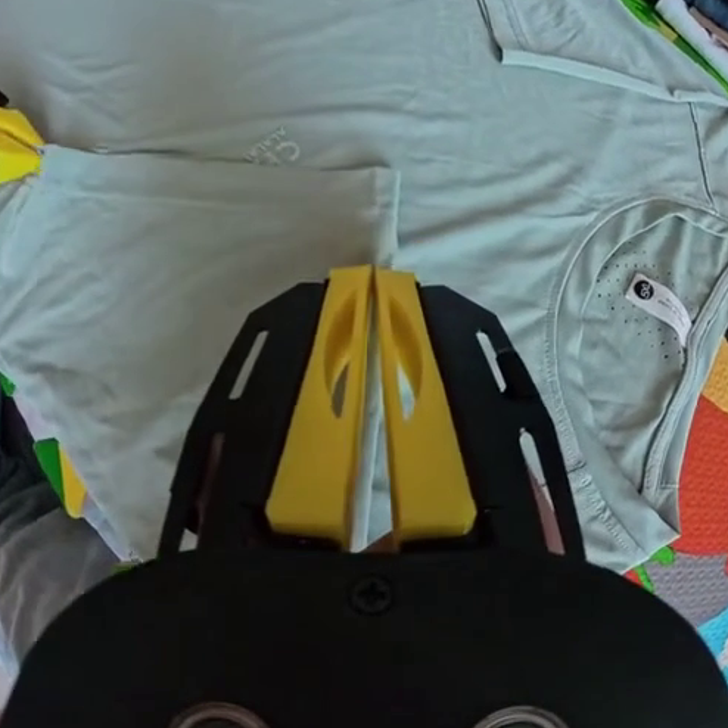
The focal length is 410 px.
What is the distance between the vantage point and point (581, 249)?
0.842 ft

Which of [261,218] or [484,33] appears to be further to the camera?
[484,33]

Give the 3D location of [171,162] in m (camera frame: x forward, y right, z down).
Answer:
(0.252, -0.139, -0.136)

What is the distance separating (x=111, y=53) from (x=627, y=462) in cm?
52.4

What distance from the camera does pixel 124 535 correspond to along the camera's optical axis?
212 millimetres

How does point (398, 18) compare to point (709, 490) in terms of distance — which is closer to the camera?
point (709, 490)

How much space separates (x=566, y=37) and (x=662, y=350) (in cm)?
31.1

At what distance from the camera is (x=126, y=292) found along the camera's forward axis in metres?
0.24

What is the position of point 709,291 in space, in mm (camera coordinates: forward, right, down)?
(260, 275, -43)

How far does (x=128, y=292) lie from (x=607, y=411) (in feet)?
1.03

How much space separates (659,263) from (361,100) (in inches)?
10.25

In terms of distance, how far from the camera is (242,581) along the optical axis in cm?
5.3

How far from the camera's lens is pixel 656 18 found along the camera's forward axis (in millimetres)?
333

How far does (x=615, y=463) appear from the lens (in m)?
0.23

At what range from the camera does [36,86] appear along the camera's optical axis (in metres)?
0.26

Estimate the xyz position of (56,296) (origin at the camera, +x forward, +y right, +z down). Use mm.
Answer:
(233, -207, -35)

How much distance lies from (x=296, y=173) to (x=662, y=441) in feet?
1.00

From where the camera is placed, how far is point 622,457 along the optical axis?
23.4cm

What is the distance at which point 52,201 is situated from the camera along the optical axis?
0.24 meters

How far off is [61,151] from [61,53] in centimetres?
14.2

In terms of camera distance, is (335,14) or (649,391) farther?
(335,14)
